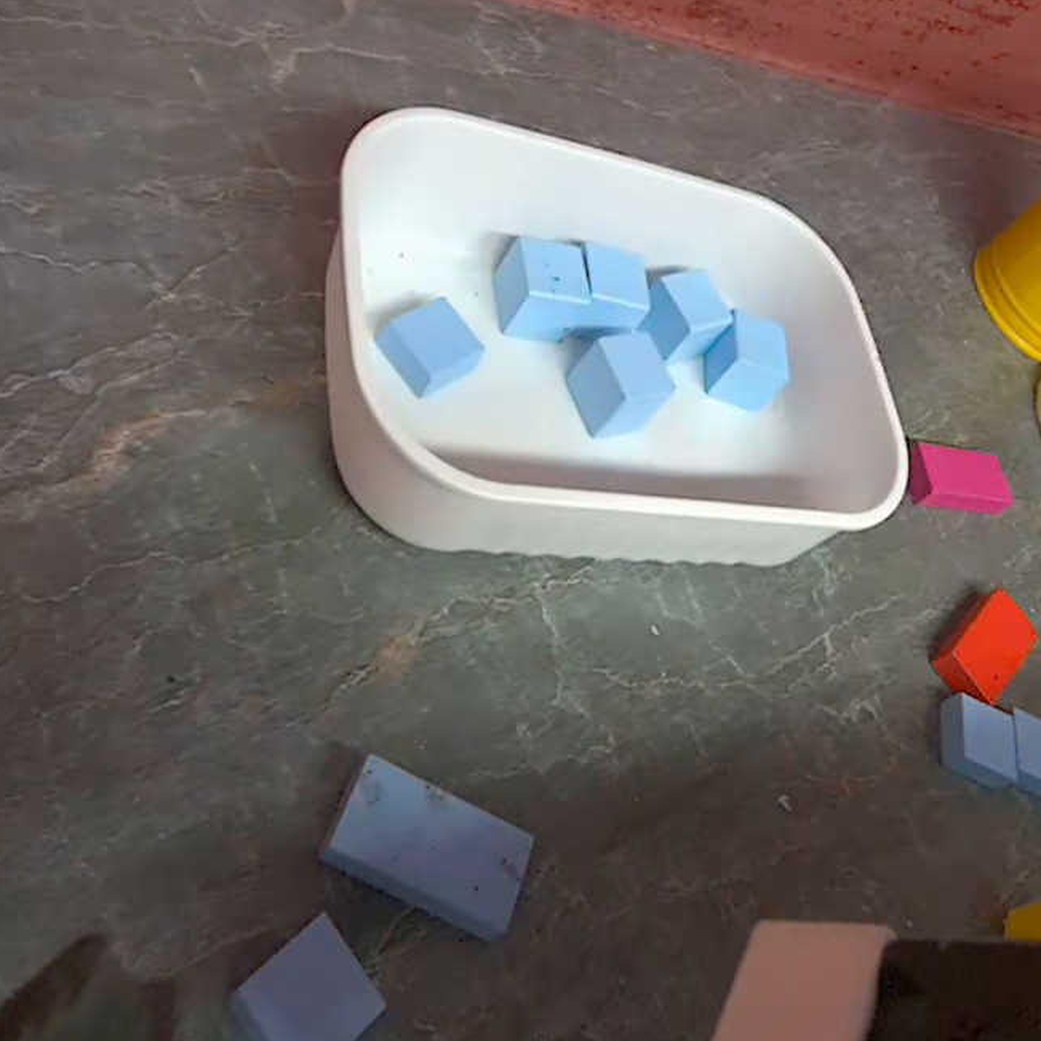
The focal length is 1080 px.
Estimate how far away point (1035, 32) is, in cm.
80.3
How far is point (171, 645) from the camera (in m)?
0.337
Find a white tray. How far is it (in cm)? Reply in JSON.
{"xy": [720, 454], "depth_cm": 49.9}
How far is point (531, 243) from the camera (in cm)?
46.2
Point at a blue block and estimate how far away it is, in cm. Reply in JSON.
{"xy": [411, 841], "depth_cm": 32.8}
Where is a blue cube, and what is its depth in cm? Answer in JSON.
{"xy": [539, 282], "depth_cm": 45.4}
